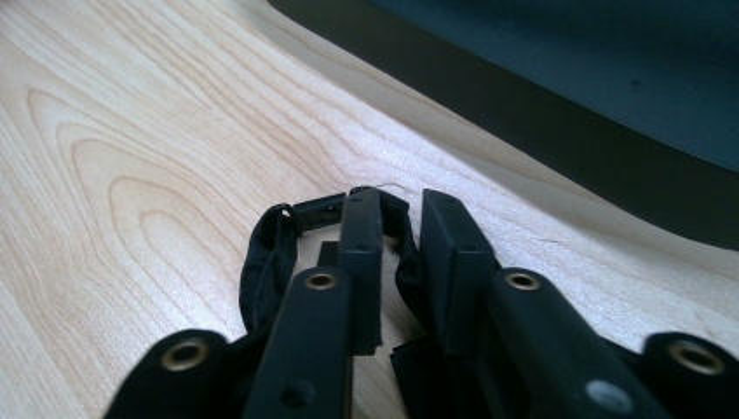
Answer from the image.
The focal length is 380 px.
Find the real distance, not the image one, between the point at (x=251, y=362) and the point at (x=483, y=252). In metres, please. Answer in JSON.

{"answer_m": 0.045}

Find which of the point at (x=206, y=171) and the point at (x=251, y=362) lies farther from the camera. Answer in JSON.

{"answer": "point at (x=206, y=171)"}

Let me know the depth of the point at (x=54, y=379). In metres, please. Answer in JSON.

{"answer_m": 0.109}

